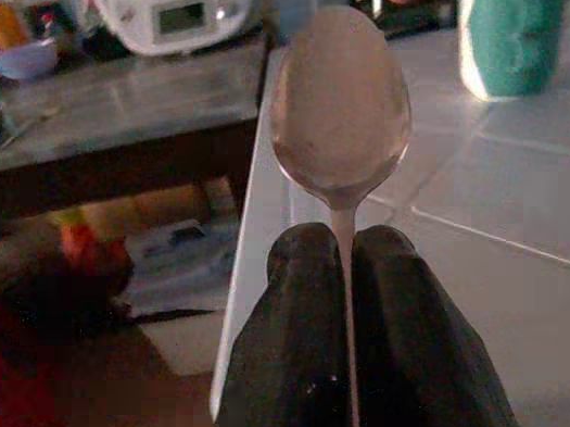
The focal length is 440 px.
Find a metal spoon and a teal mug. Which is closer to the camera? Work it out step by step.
Metal spoon: pixel (341, 111), depth ~ 11.9 cm
Teal mug: pixel (507, 29), depth ~ 31.9 cm
Comparison: 11.9 < 31.9
Closer to the camera: metal spoon
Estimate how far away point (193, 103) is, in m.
0.555
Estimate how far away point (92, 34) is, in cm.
100.5
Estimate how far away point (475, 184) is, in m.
0.254
